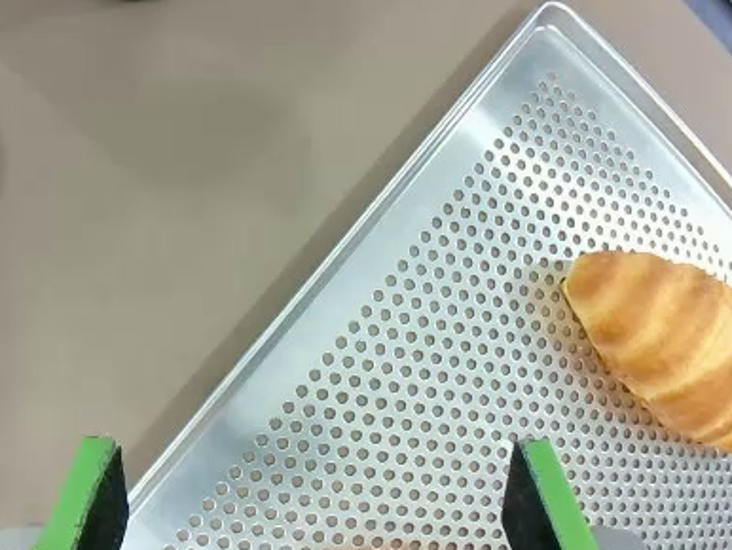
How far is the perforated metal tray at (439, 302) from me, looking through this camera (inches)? 11.1 inches
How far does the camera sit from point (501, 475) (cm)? 28.3 centimetres
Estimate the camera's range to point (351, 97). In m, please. 0.283 metres
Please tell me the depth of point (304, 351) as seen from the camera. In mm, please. 266 millimetres
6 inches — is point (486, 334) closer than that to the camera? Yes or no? No
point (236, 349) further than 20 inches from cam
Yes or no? No
